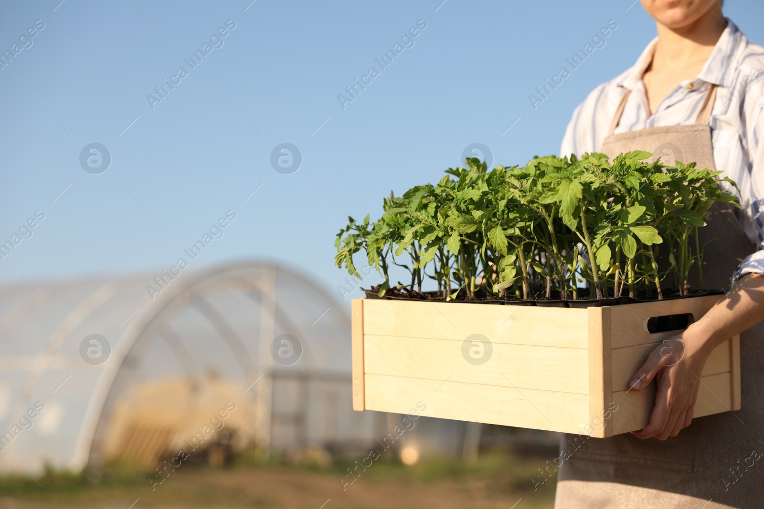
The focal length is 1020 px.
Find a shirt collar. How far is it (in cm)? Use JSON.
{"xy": [711, 66], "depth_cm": 136.5}
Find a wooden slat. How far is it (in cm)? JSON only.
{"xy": [487, 372], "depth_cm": 119.0}
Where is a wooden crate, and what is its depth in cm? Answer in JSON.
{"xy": [523, 362], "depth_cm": 116.1}
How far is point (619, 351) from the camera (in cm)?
112.9
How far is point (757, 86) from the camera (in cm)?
130.7
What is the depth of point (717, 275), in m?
1.368
